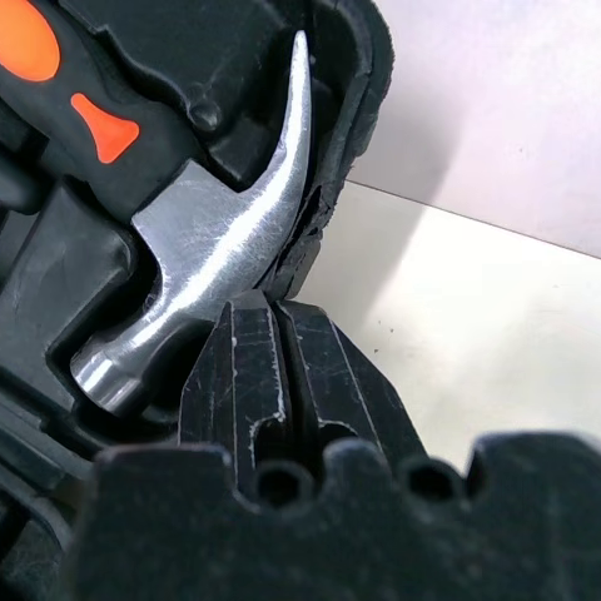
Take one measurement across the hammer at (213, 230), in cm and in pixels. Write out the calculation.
Physical span ≈ 3.2 cm
Endpoints: (165, 188), (264, 275)
Span in pixels = sqrt((264 - 165)^2 + (275 - 188)^2) = 132 px
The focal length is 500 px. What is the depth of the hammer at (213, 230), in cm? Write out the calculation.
Distance = focal length * physical span / span in pixels = 500 * 3.2 / 132 = 12.1 cm
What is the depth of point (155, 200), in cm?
12.3
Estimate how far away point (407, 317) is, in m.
0.150
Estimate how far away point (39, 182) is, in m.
0.139
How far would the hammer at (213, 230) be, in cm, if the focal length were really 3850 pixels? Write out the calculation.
Distance = focal length * physical span / span in pixels = 3850 * 3.2 / 132 = 93.3 cm
